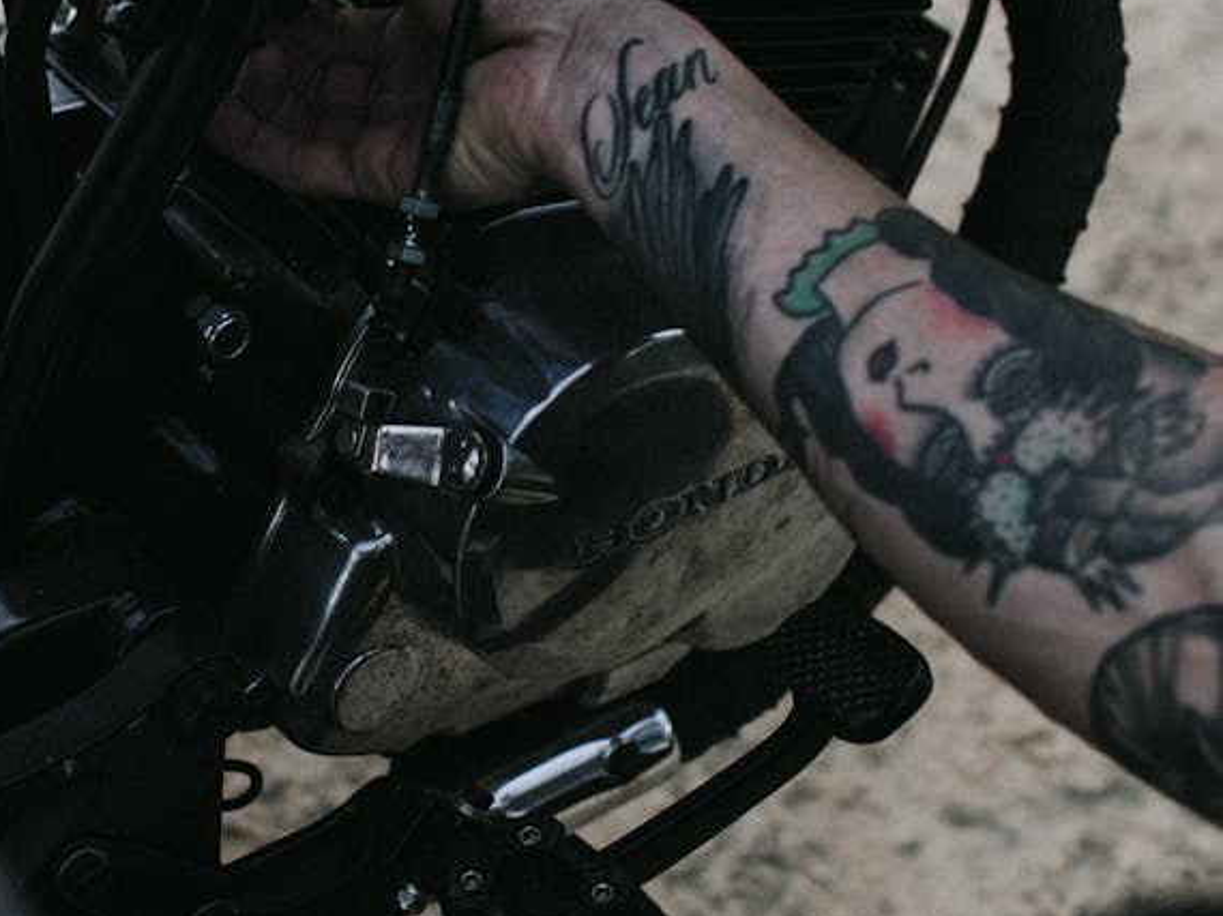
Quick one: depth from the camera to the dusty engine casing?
1172mm
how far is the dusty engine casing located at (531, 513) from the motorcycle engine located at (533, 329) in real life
60mm
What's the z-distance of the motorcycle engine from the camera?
1163mm
